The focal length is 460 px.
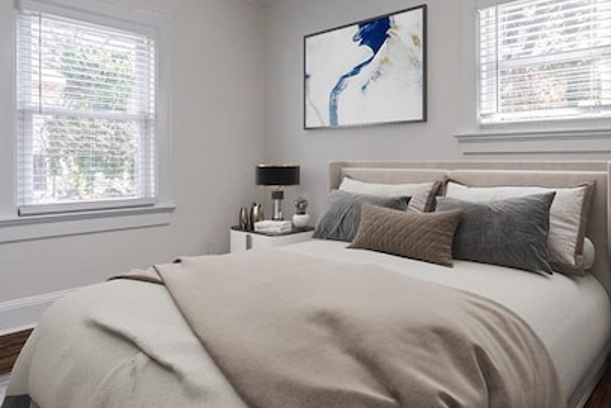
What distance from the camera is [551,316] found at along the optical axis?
1.86 meters

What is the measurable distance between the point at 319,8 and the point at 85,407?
3.59 meters

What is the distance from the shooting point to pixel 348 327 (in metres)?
1.40

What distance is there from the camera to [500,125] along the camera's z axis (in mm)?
2982

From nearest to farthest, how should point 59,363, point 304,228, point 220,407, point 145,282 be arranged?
point 220,407 → point 59,363 → point 145,282 → point 304,228

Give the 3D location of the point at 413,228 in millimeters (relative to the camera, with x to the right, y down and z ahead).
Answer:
(596, 126, 2526)

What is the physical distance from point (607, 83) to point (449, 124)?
101 cm

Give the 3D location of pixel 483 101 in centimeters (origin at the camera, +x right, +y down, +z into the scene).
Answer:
(123, -71, 305)

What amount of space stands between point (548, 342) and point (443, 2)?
2461mm

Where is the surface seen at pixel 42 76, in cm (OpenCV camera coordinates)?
(-187, -92, 328)

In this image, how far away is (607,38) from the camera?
250 centimetres

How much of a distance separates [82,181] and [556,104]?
3381 millimetres

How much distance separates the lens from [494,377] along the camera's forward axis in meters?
1.35

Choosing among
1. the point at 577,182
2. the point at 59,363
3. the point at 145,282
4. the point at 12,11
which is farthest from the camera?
the point at 12,11

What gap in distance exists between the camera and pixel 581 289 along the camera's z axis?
2.24 m

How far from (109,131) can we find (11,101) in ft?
2.28

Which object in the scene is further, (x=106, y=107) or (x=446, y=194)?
(x=106, y=107)

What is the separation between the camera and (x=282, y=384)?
3.91 feet

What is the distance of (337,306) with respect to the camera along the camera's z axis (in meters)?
1.53

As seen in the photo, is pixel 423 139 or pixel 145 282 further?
pixel 423 139

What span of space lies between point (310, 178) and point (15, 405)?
2813 mm

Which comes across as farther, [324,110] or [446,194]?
[324,110]

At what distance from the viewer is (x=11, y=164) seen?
10.5 ft
